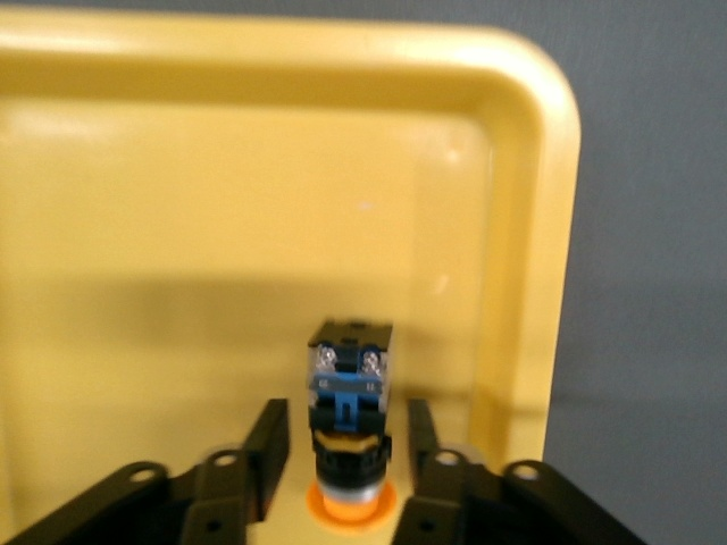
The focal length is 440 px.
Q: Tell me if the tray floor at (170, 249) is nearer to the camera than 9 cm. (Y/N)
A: N
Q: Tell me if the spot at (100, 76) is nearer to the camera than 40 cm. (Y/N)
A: Y
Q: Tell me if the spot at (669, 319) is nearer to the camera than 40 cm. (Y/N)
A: Y
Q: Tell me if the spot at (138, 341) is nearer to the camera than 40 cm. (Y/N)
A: Y
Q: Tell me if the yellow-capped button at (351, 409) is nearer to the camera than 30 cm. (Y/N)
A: Y
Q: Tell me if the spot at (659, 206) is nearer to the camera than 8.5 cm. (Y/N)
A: N
